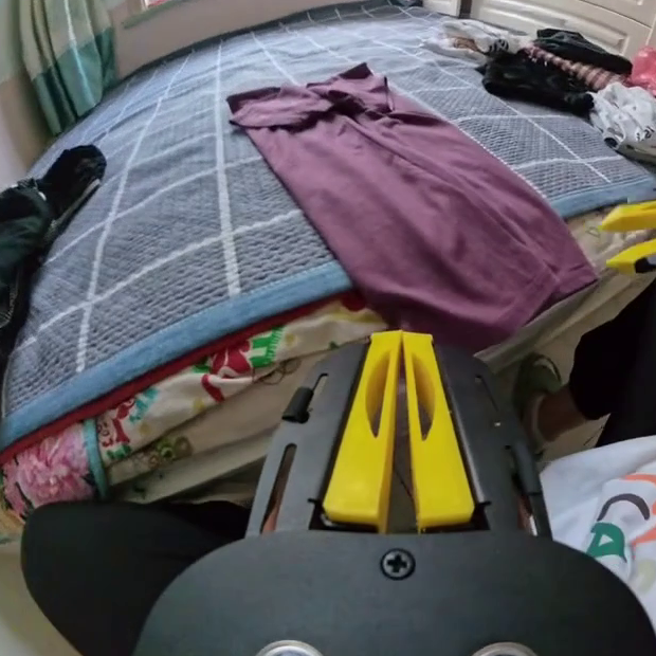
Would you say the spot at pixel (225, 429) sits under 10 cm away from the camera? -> No
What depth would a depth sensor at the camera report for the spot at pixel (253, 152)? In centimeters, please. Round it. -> 40 cm
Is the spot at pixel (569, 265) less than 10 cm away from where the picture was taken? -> No
